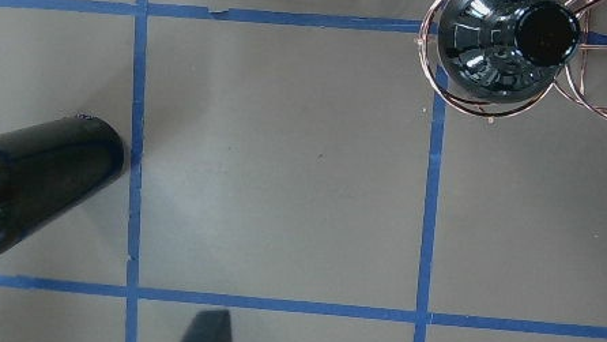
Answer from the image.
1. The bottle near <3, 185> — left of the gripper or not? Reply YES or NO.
YES
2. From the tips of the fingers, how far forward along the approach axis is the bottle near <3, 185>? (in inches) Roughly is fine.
8 in
